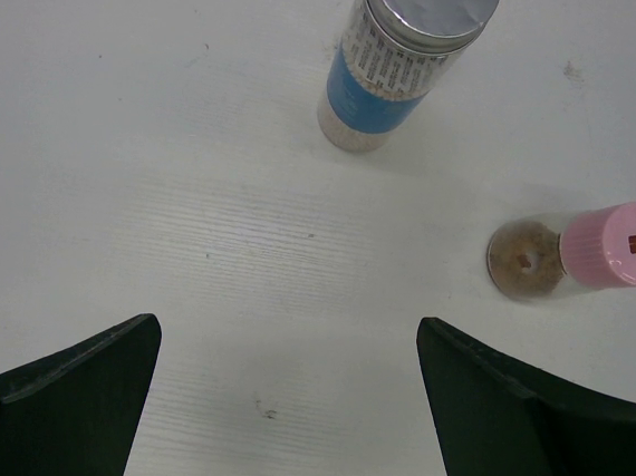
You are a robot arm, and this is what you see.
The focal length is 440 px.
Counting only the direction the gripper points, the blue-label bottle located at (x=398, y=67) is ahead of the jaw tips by 0.123m.
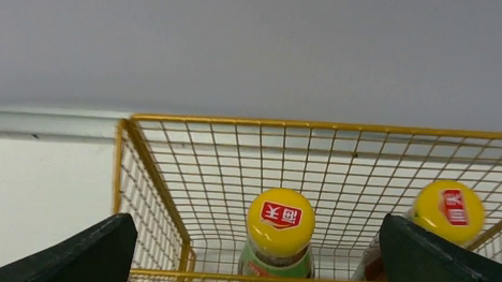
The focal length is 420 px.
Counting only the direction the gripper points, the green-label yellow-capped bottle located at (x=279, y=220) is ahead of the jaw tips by 0.028m.
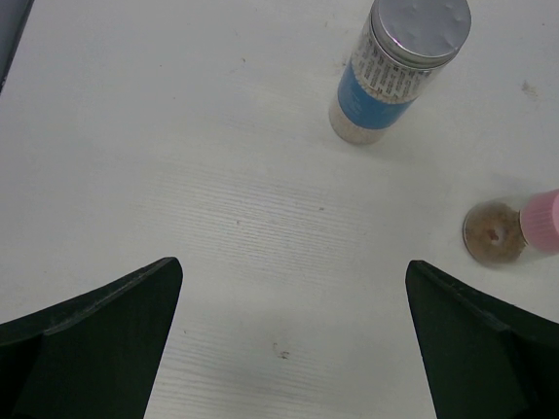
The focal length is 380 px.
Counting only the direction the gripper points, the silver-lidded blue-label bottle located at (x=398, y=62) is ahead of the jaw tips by 0.133m.
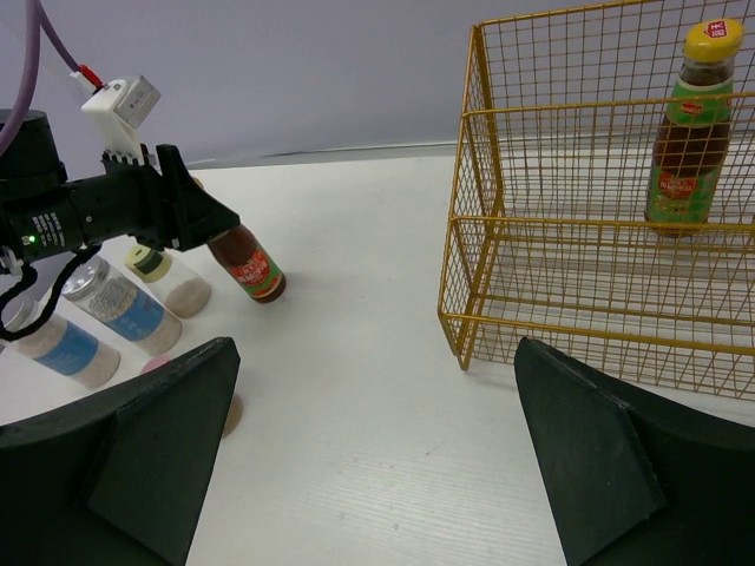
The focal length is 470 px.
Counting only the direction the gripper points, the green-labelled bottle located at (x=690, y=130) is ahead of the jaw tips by 0.227m.
